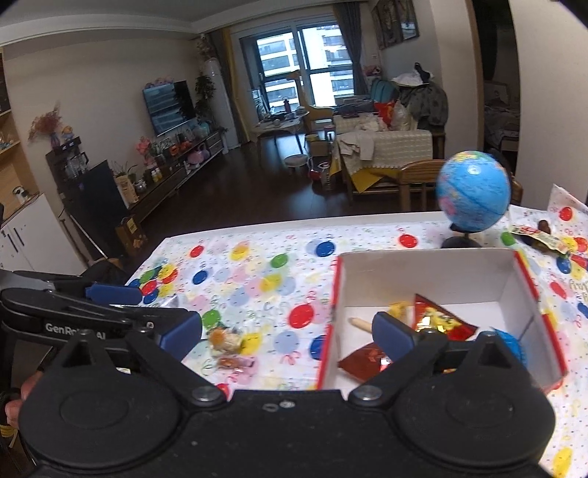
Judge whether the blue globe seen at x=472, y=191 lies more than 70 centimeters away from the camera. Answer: no
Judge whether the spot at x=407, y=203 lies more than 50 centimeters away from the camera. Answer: yes
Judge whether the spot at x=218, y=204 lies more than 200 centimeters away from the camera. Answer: yes
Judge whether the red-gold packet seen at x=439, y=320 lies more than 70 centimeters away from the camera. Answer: no
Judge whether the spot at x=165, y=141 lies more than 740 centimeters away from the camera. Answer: no
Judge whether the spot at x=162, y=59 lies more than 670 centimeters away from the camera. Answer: no
